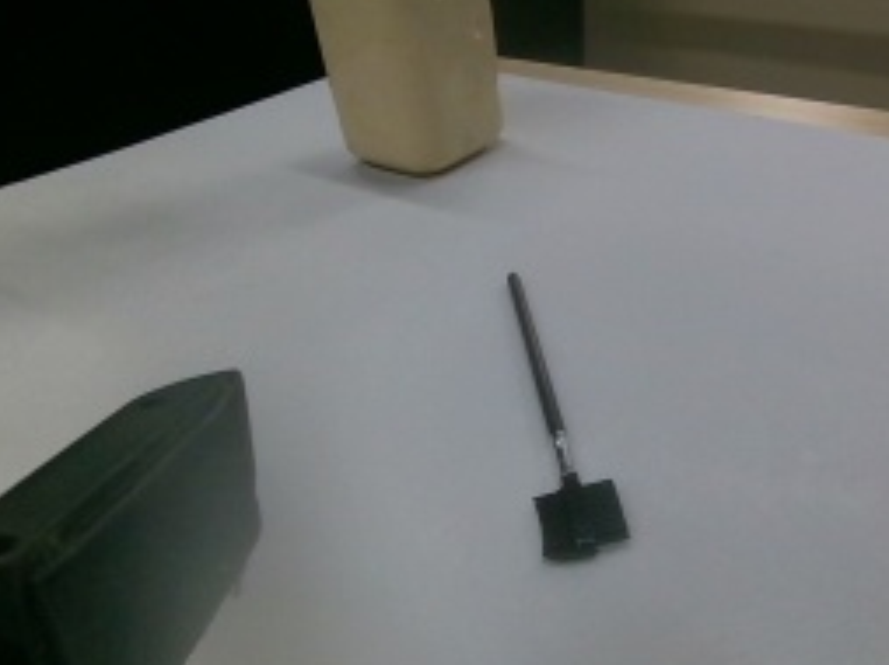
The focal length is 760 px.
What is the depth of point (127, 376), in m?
0.31
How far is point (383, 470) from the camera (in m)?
0.26
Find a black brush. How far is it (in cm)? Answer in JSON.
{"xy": [582, 512], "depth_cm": 22.5}
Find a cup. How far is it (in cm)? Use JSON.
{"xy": [400, 5], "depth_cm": 39.8}
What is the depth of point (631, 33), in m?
1.72
